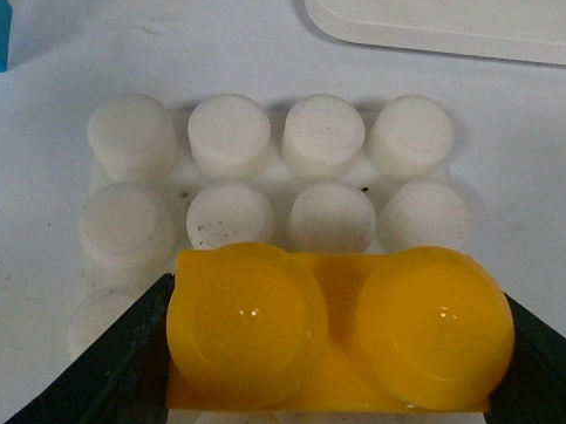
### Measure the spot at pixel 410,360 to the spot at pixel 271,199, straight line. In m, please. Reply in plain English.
The spot at pixel 410,360 and the spot at pixel 271,199 are 0.091 meters apart.

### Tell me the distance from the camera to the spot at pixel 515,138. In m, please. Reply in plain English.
The spot at pixel 515,138 lies at roughly 0.193 meters from the camera.

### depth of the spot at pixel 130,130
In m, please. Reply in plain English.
The distance from the camera to the spot at pixel 130,130 is 0.143 meters.

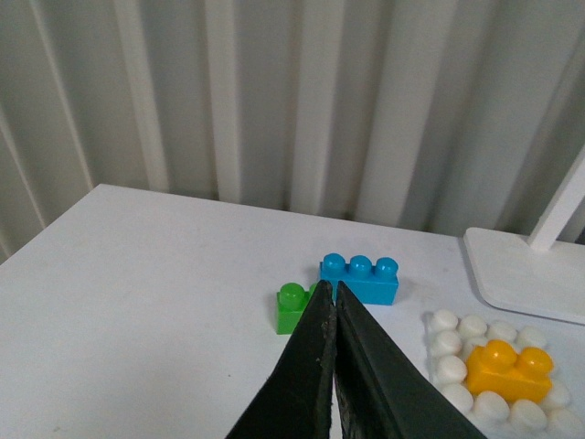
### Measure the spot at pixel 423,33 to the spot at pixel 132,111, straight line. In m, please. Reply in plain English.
The spot at pixel 423,33 and the spot at pixel 132,111 are 0.475 meters apart.

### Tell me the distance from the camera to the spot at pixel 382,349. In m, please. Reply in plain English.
The spot at pixel 382,349 lies at roughly 0.072 meters from the camera.

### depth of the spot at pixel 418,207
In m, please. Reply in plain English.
The distance from the camera to the spot at pixel 418,207 is 0.651 meters.

